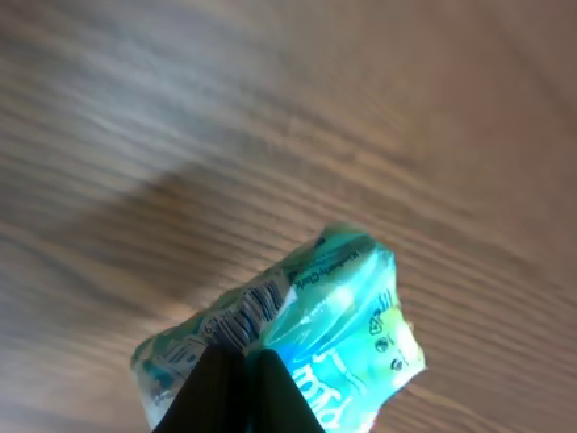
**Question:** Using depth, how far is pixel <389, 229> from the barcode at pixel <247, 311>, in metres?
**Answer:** 0.17 metres.

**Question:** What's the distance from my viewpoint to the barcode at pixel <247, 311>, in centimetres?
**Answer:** 10 centimetres.

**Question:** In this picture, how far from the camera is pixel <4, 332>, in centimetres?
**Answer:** 16 centimetres.

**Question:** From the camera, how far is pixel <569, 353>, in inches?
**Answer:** 16 inches.

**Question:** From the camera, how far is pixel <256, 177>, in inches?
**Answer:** 8 inches.

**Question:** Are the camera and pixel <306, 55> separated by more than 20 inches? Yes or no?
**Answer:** No.

